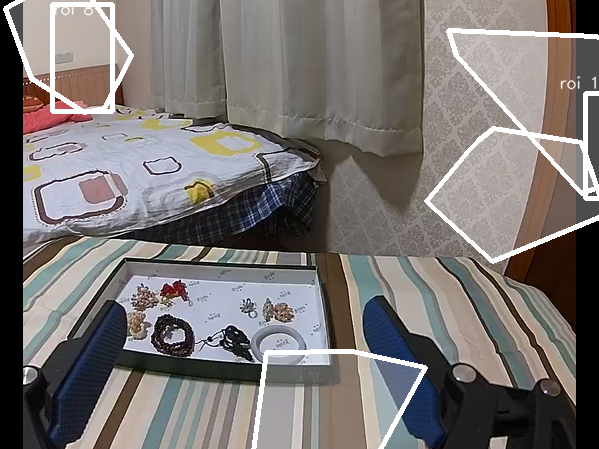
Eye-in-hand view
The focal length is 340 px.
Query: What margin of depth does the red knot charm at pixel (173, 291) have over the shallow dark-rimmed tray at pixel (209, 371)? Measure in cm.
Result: 14
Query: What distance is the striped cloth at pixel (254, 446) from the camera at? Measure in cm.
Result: 29
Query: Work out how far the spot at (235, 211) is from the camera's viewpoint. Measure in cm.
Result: 105
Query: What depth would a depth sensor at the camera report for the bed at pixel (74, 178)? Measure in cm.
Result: 83
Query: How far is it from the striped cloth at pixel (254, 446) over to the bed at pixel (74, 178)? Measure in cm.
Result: 89
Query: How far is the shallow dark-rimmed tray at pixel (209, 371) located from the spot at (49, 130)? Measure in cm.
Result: 200
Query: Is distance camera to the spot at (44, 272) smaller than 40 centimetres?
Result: No.
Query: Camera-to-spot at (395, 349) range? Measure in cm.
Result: 10
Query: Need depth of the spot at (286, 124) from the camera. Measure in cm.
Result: 110
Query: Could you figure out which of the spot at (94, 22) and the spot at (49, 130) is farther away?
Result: spot at (94, 22)
